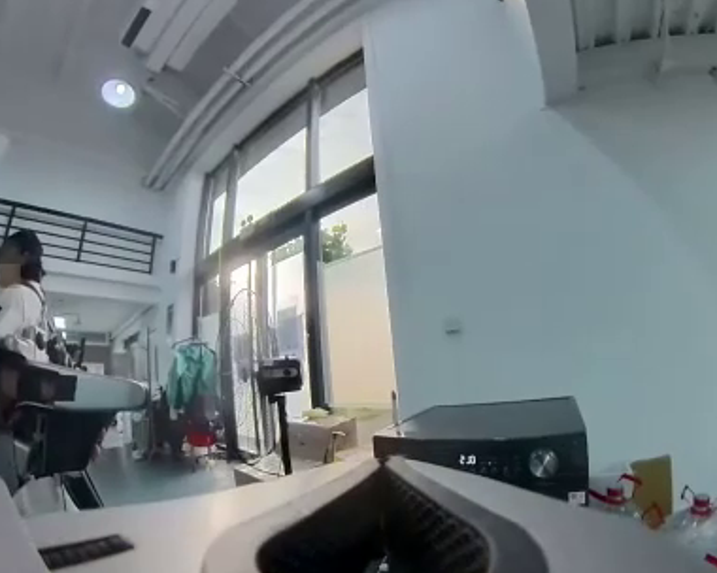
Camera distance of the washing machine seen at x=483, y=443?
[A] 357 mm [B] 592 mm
[B] 592 mm
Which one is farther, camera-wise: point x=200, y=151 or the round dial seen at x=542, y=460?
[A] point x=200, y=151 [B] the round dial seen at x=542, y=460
[A] point x=200, y=151
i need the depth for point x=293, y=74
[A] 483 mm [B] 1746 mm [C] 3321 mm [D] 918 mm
[C] 3321 mm
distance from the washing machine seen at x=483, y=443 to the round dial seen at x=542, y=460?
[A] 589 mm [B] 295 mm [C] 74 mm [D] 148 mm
[D] 148 mm
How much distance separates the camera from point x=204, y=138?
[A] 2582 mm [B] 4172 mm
[B] 4172 mm
